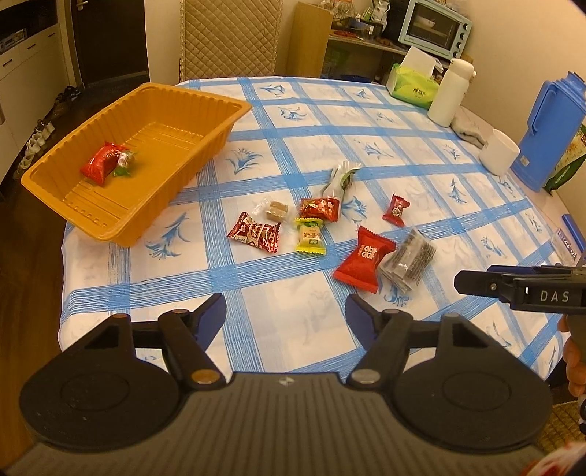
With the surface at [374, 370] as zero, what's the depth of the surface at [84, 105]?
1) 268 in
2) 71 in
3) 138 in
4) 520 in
2)
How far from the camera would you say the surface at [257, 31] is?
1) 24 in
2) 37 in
2)
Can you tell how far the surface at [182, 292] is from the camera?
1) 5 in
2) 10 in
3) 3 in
2)
